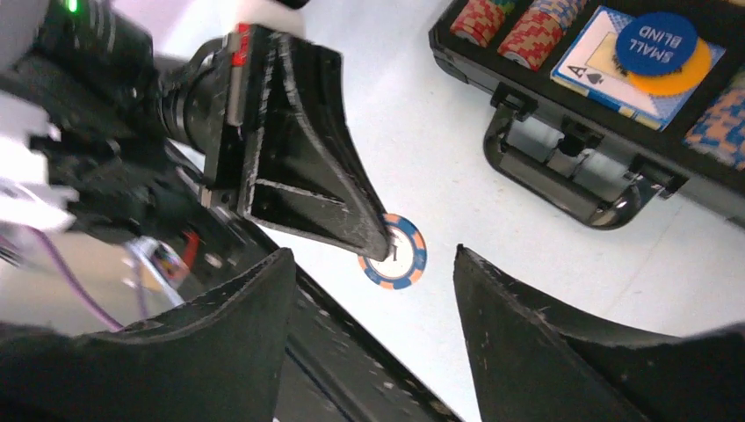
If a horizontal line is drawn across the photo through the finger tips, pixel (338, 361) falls below it.
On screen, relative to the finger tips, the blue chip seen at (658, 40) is higher.
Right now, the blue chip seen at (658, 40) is 27.4 cm from the gripper tips.
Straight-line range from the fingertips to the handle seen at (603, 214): 23.8 cm.
